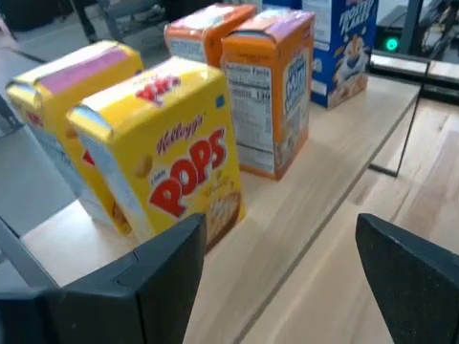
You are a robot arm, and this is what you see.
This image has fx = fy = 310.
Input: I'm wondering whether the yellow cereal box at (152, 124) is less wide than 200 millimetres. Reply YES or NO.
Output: YES.
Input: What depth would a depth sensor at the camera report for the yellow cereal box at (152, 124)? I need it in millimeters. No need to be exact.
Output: 144 millimetres.
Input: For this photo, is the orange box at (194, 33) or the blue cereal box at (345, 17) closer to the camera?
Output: The orange box.
